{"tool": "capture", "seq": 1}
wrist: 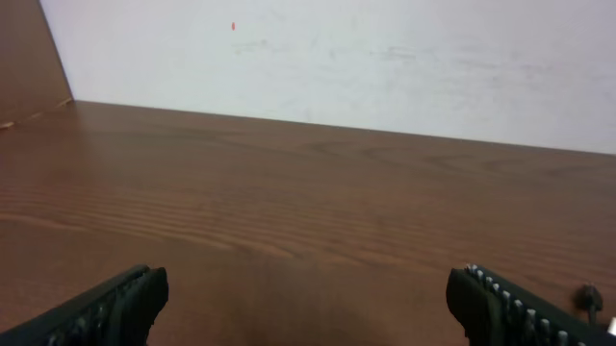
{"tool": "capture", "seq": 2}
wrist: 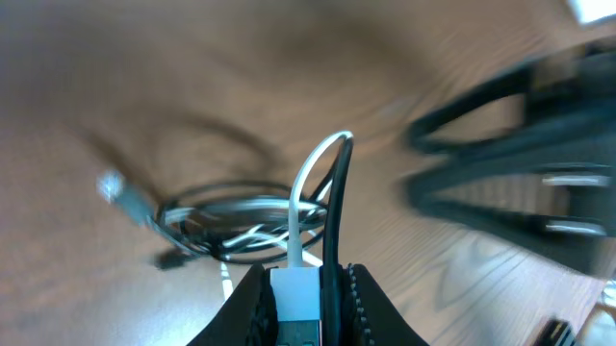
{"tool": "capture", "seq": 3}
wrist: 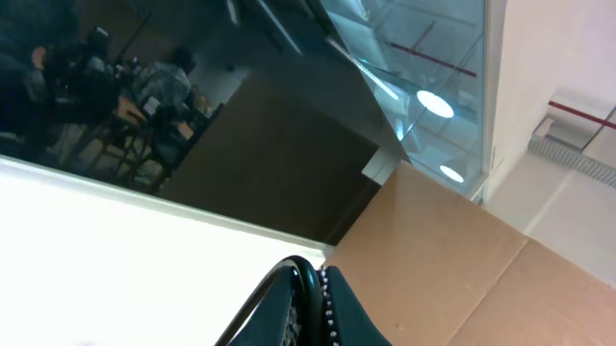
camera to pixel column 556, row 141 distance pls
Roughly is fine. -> Around 2750 mm.
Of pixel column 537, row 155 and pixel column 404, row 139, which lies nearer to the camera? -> Pixel column 404, row 139.
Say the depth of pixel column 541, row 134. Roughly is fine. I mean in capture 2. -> Around 109 mm.
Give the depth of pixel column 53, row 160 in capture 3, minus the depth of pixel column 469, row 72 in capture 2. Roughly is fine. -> -135 mm.
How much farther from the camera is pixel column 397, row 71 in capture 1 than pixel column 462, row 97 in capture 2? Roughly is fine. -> 386 mm.
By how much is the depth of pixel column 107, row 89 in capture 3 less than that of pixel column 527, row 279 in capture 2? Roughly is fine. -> 122 mm.
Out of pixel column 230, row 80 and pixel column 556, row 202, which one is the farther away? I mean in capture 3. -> Pixel column 556, row 202.
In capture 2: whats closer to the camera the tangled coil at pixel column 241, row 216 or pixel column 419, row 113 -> The tangled coil at pixel column 241, row 216.
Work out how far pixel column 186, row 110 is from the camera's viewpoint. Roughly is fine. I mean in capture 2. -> Around 293 mm.
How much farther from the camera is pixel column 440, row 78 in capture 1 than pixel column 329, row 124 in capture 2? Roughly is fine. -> 188 mm.
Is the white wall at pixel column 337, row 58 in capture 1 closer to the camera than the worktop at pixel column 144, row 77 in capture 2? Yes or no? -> No.
